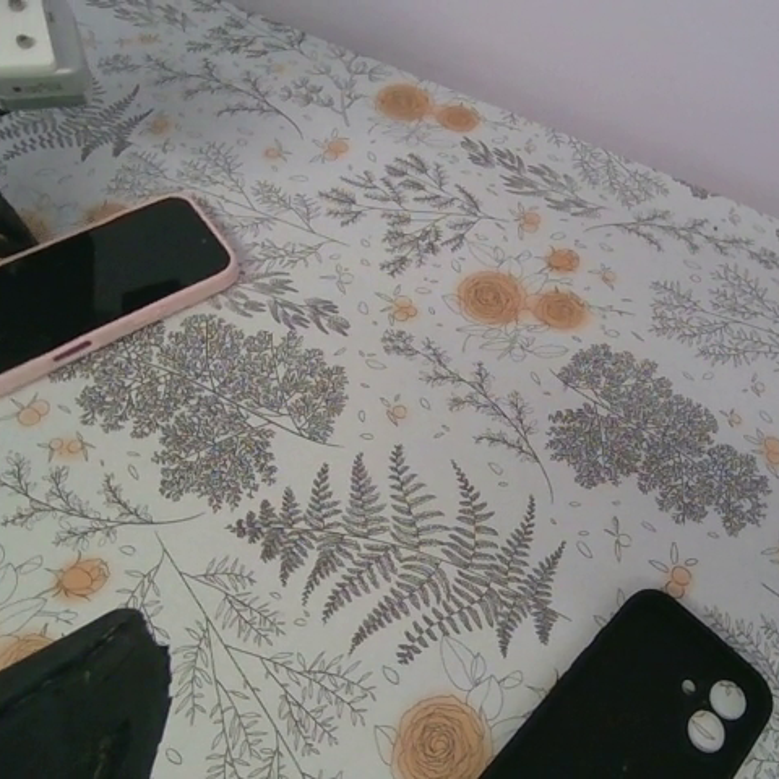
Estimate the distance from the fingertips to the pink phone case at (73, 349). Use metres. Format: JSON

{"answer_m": 0.339}

